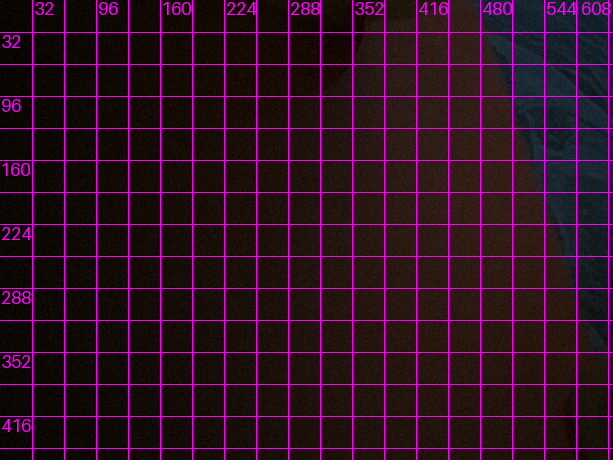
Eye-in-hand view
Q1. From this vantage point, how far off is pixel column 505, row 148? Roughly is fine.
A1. Approximately 10 cm

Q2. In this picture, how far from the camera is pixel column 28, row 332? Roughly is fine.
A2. Approximately 6 cm

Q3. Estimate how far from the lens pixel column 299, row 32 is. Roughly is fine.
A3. Approximately 8 cm

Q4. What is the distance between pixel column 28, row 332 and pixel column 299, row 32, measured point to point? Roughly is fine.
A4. Approximately 4 cm

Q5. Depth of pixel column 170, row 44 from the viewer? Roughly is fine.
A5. Approximately 7 cm

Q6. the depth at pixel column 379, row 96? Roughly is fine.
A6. Approximately 9 cm

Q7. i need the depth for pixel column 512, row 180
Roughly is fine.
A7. Approximately 10 cm

